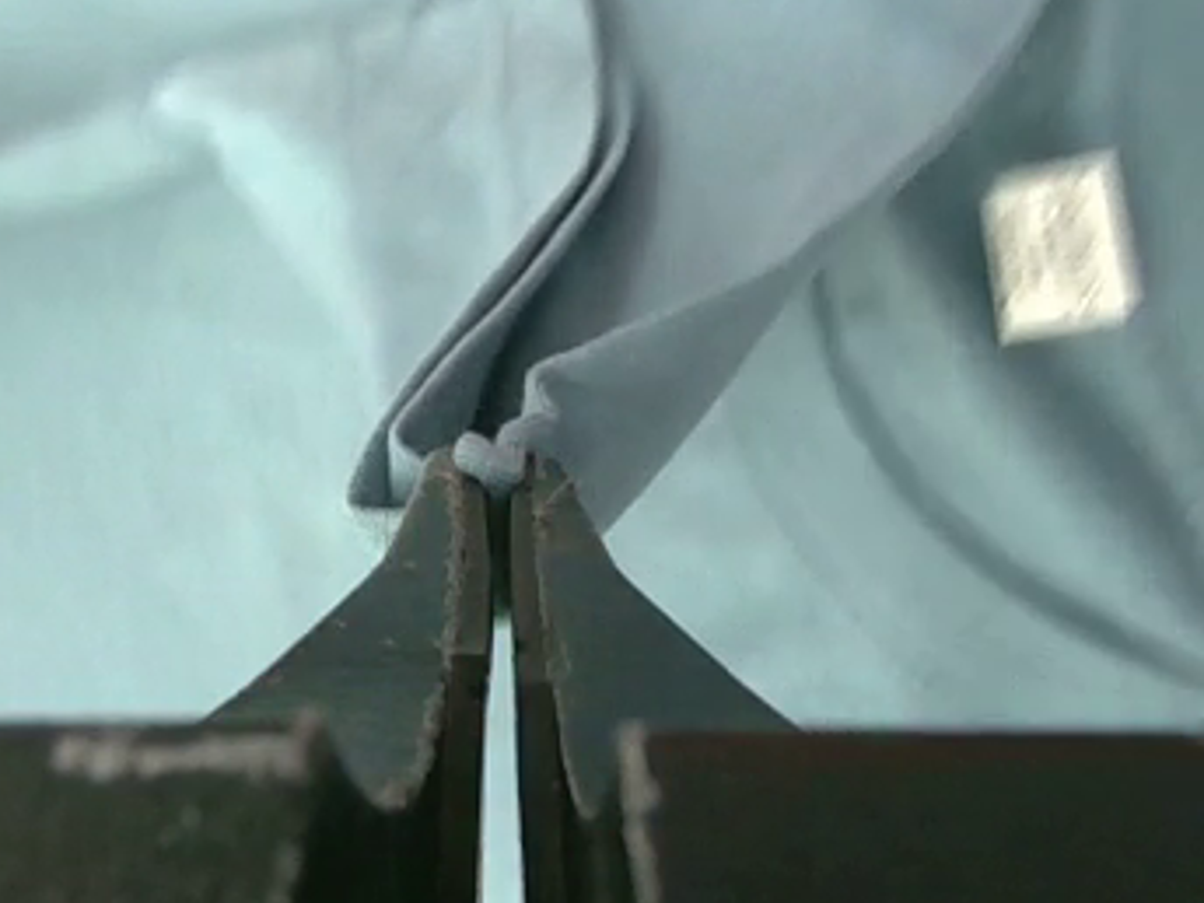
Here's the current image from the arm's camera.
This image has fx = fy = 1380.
Q: Would the white label near <1058, 243> turn out too wide for fingers spreading to 4 centimeters?
a: Yes b: No
A: b
Q: Does the white label near <1058, 243> need to be pushed right or left to be horizontally centred in the photo?
a: right b: left
A: b
